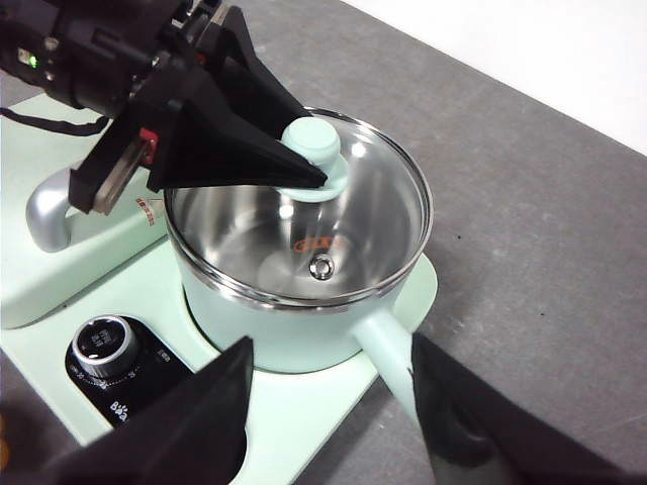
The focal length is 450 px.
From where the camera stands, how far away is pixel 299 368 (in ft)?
0.956

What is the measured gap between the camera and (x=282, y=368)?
291 millimetres

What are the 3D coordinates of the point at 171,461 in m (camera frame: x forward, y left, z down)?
(0.074, 0.026, 0.036)

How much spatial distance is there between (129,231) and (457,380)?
0.916ft

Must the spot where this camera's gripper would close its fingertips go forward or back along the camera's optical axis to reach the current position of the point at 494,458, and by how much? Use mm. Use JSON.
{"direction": "back", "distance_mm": 51}

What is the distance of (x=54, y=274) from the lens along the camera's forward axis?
0.942ft

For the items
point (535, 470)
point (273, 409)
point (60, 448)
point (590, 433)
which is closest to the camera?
point (535, 470)

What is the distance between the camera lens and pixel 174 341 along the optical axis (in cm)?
30.0

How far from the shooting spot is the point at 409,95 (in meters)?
0.605

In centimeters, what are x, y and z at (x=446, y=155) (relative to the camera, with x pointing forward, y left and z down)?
(53.9, -13.5, -10.1)

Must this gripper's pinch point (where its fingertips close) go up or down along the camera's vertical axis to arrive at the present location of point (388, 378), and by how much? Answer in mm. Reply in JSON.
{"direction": "down", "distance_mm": 45}

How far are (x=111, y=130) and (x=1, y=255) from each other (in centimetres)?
15.3

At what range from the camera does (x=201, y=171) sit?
21.9 centimetres

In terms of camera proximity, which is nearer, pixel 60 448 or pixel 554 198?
pixel 60 448

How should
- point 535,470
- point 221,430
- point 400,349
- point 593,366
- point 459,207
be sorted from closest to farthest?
point 535,470 < point 221,430 < point 400,349 < point 593,366 < point 459,207

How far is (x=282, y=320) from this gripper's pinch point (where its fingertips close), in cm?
12.0

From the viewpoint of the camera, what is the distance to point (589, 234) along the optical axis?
486mm

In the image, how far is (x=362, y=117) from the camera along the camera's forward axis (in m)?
0.563

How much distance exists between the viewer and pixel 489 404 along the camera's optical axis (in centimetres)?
8.4

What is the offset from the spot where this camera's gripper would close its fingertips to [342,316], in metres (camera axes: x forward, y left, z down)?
(0.120, -0.005, 0.011)

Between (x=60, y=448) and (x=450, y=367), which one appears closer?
(x=450, y=367)

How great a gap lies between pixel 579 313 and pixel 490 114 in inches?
11.54

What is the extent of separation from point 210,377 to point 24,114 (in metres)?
0.376

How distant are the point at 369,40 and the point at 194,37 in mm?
516

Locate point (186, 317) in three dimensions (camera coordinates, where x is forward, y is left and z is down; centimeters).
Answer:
(31.0, 9.9, 5.2)

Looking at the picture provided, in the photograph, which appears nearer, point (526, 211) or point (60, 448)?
point (60, 448)

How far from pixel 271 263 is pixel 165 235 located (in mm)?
84
